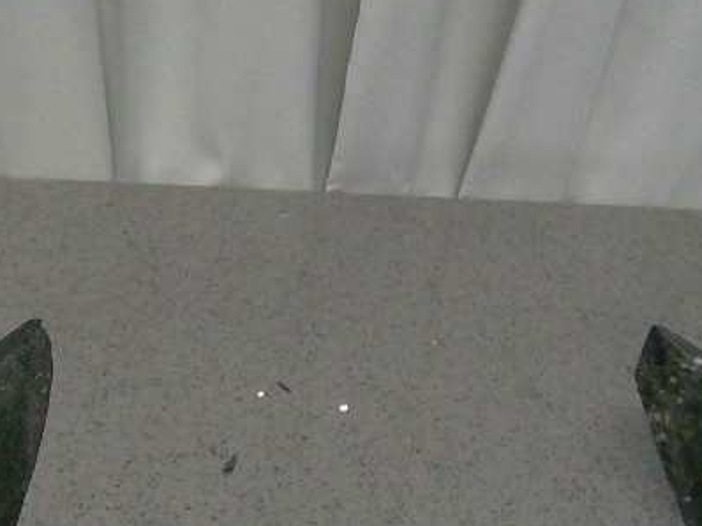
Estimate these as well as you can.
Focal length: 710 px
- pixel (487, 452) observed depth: 17.7 inches
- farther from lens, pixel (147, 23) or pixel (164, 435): pixel (147, 23)
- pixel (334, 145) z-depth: 25.8 inches
